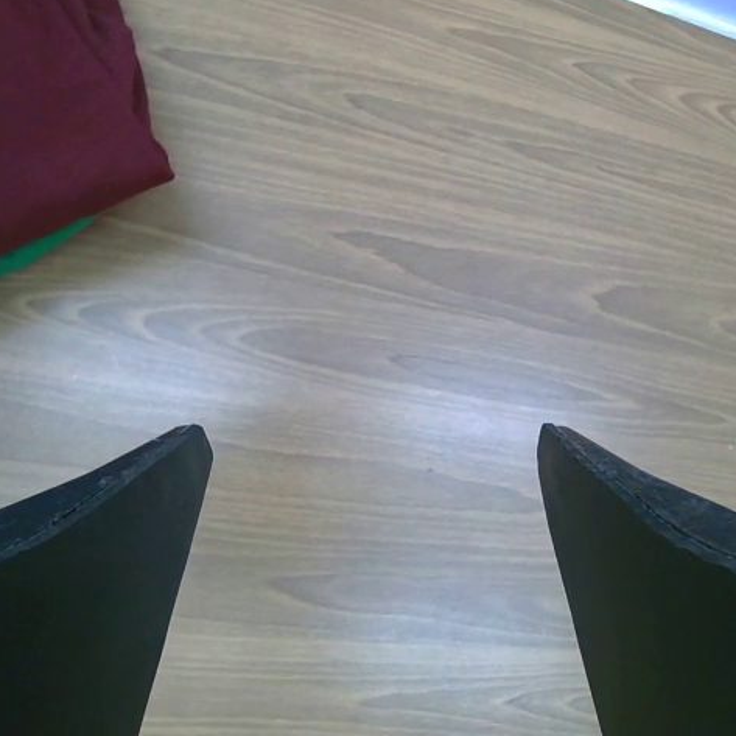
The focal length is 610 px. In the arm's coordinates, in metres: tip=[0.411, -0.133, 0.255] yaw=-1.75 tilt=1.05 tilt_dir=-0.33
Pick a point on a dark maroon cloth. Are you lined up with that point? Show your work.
Dark maroon cloth: at (24, 136)
Going straight down, the gripper lands at: (289, 450)
Error right in the image ≈ -0.130 m
Error up in the image ≈ 0.139 m
Image right, in the arm's axes = (cos(yaw), sin(yaw)) = (cos(-1.75), sin(-1.75)) = (-0.178, -0.984)
Image up, in the arm's axes = (-sin(yaw), cos(yaw)) = (0.984, -0.178)
Move = error right × image right + error up × image up = -0.130 × (-0.178, -0.984) + 0.139 × (0.984, -0.178) = (0.160, 0.103) m
Target = tip + move = (0.411, -0.133) + (0.160, 0.103) = (0.571, -0.030) m
Length of the move = √(0.160² + 0.103²) = 0.190 m
Lined up (within 0.02 m)? 0.190 ≥ 0.02, so no
